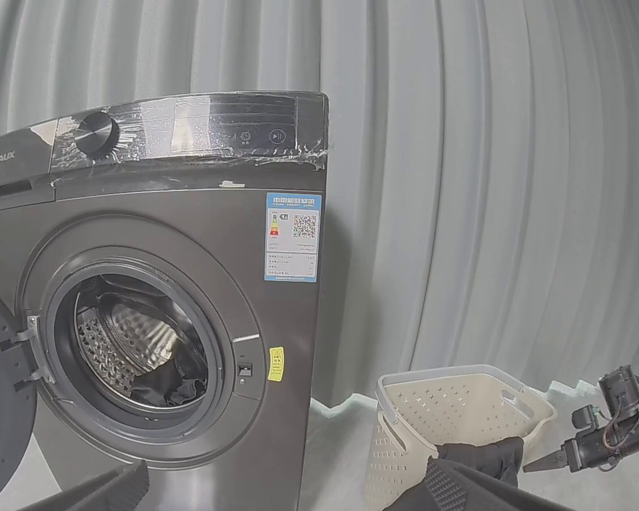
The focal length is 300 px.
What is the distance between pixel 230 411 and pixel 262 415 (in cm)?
5.2

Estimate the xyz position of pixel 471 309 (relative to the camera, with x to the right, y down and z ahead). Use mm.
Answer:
(582, 187, 1067)

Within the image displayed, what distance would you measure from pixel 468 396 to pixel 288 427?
56.3cm

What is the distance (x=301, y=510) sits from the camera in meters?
0.561

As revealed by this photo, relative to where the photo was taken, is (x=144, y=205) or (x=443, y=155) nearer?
(x=144, y=205)

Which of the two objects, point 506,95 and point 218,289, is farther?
point 506,95

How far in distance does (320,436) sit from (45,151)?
1.009 metres

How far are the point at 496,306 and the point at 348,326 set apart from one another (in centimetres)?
58.5

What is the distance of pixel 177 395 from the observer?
526 millimetres

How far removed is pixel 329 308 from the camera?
3.160 ft

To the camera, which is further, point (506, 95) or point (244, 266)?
point (506, 95)

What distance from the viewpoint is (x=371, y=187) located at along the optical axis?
94.3 cm

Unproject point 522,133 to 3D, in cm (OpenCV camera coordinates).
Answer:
(72.8, -46.1, 95.6)

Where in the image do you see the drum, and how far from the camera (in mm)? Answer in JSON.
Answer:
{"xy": [128, 335], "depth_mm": 651}

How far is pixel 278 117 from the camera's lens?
35.1 centimetres

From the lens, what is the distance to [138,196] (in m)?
0.345

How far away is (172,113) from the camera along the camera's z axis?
33.8 cm

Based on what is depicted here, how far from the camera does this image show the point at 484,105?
2.997 feet
